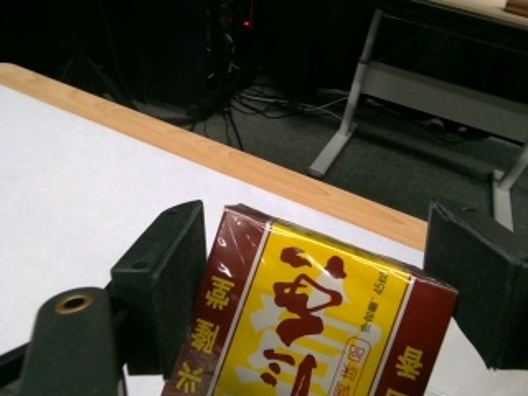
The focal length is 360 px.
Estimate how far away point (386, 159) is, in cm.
173.4
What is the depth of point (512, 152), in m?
2.002
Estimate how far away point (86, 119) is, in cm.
43.4
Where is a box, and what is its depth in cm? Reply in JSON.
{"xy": [322, 317], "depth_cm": 7.9}
